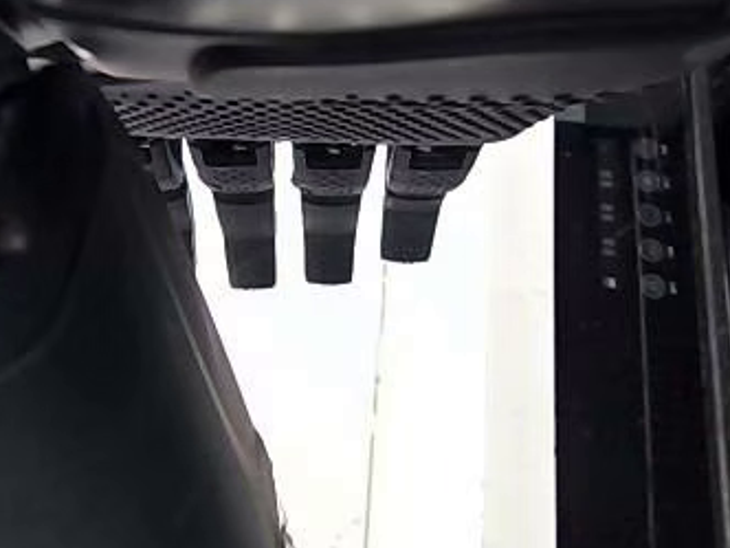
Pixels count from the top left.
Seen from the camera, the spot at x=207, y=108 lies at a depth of 3.3 in.
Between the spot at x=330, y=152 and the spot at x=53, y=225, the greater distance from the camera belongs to the spot at x=330, y=152.
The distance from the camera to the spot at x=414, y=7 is 2.2 in.
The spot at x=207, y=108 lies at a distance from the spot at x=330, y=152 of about 2.4 in.
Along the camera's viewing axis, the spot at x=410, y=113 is 3.7 in out.
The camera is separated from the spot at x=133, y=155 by 2.5 in.
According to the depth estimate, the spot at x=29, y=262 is 1.9 in from the camera.
